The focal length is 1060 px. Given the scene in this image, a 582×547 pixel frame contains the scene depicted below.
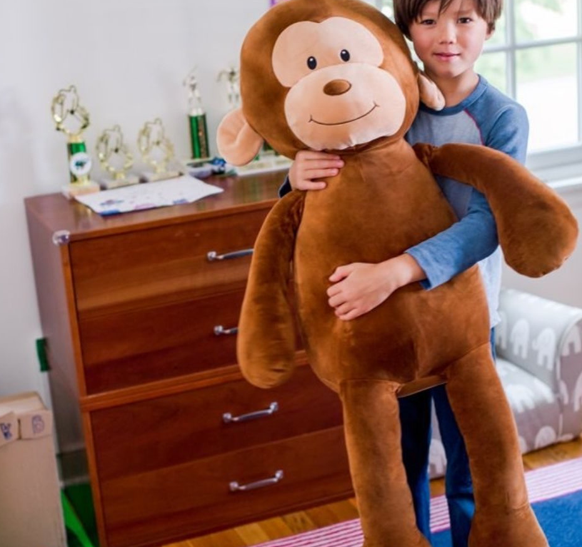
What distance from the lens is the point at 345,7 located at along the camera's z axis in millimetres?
1530

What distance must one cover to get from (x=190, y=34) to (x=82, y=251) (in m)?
0.74

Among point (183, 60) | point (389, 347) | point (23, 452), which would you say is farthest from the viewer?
point (183, 60)

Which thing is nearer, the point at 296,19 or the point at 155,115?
the point at 296,19

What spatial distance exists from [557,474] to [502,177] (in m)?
1.30

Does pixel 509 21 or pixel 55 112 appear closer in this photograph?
pixel 55 112

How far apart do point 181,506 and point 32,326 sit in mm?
621

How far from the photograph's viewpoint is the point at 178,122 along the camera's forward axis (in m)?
2.72

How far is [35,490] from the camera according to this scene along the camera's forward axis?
229cm

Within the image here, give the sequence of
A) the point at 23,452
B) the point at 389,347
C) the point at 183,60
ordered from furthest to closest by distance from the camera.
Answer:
the point at 183,60 > the point at 23,452 > the point at 389,347

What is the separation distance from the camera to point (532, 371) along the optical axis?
2.75 m

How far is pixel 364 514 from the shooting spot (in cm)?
156

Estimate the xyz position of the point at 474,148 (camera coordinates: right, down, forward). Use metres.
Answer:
(0.27, -0.18, 1.54)

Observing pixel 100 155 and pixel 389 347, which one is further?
pixel 100 155

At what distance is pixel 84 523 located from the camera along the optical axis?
8.37ft

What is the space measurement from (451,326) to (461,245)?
12cm

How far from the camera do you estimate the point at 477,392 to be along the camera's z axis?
155cm

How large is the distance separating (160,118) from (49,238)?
1.78 feet

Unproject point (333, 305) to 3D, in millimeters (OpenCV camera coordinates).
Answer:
(61, 46, 1520)

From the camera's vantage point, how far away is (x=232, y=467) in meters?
2.45

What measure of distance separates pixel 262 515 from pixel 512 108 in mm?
1304

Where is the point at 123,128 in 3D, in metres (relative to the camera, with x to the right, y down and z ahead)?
(-0.42, -0.36, 2.68)

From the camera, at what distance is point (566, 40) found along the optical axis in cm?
314
